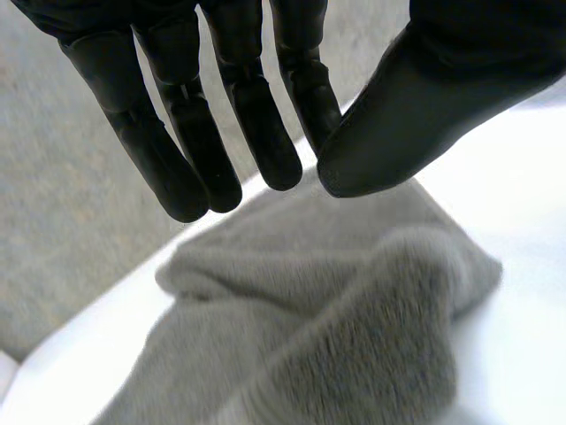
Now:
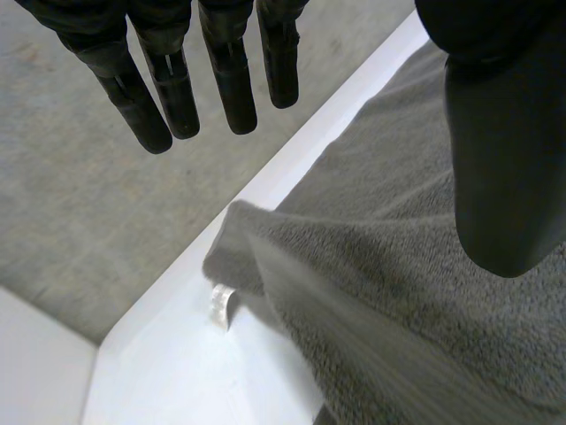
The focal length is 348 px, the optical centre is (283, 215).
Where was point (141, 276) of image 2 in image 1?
[79, 296]
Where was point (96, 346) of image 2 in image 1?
[18, 363]
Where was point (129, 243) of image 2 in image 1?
[71, 262]
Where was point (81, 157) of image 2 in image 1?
[35, 174]
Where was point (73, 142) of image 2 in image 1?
[29, 159]
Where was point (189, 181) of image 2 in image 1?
[141, 210]
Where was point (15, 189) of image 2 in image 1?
out of view
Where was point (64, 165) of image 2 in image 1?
[15, 179]
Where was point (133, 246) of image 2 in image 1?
[75, 266]
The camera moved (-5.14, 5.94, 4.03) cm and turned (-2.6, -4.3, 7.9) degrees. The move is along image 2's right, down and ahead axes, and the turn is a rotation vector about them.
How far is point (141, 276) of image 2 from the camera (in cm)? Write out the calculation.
Same point in image 1: (79, 296)
Lens distortion: small
With the camera's turn undone = (79, 296) rotated by (2.6, 4.3, -7.9) degrees = (126, 301)
Shift in y = 301 - 276 = 25 px
Pixels from centre = 301 - 215 = 86 px
Depth = (focal length · move down - pixels from centre · move ahead) / shift = (348 · 5.94 - 86 · 4.03) / 25 = (2067.12 - 346.58) / 25 = 1720.54 / 25 = 68.8 cm
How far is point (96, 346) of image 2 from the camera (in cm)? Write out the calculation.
Same point in image 1: (18, 363)
Lens distortion: small
With the camera's turn undone = (18, 363) rotated by (2.6, 4.3, -7.9) degrees = (81, 369)
Shift in y = 369 - 346 = 23 px
Pixels from centre = 369 - 215 = 154 px
Depth = (focal length · move down - pixels from centre · move ahead) / shift = (348 · 5.94 - 154 · 4.03) / 23 = (2067.12 - 620.62) / 23 = 1446.5 / 23 = 62.9 cm
